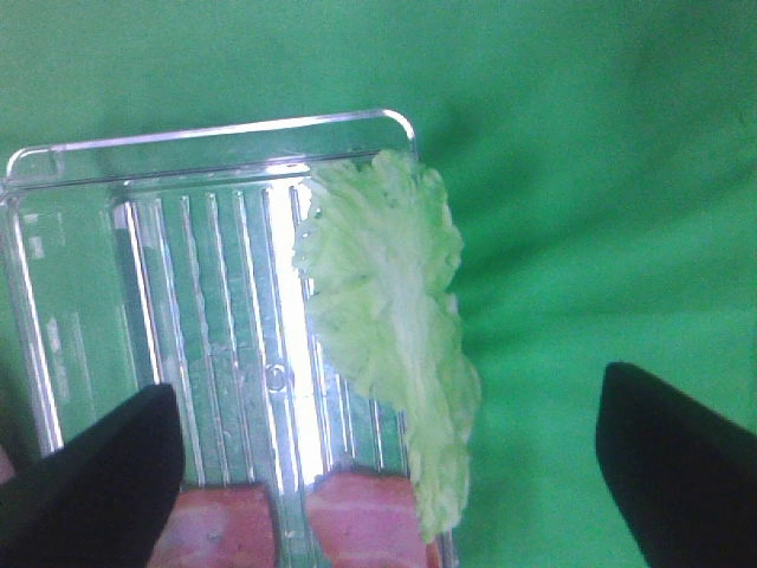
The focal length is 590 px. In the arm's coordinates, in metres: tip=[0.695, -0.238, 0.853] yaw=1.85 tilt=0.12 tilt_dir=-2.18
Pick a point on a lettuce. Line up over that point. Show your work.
Lettuce: pixel (376, 243)
Where the gripper would land: (390, 303)
Error right in the image ≈ -0.005 m
Error up in the image ≈ 0.019 m
Image right, in the arm's axes = (cos(yaw), sin(yaw)) = (cos(1.85), sin(1.85)) = (-0.276, 0.961)
Image up, in the arm's axes = (-sin(yaw), cos(yaw)) = (-0.961, -0.276)
Move = error right × image right + error up × image up = -0.005 × (-0.276, 0.961) + 0.019 × (-0.961, -0.276) = (-0.017, -0.010) m
Goal = tip + move = (0.695, -0.238) + (-0.017, -0.010) = (0.678, -0.248) m
Length of the move = √((-0.017)² + (-0.010)²) = 0.01972 m
Lined up already (within 0.02 m)? 0.01972 < 0.02, so yes
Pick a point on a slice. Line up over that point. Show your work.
Slice: pixel (361, 514)
Where the gripper would land: (390, 303)
Error right in the image ≈ -0.010 m
Error up in the image ≈ -0.097 m
Image right, in the arm's axes = (cos(yaw), sin(yaw)) = (cos(1.85), sin(1.85)) = (-0.276, 0.961)
Image up, in the arm's axes = (-sin(yaw), cos(yaw)) = (-0.961, -0.276)
Move = error right × image right + error up × image up = -0.010 × (-0.276, 0.961) + (-0.097) × (-0.961, -0.276) = (0.096, 0.017) m
Goal = tip + move = (0.695, -0.238) + (0.096, 0.017) = (0.791, -0.221) m
Length of the move = √(0.096² + 0.017²) = 0.097 m
Lined up already (within 0.02 m)? 0.097 ≥ 0.02, so no
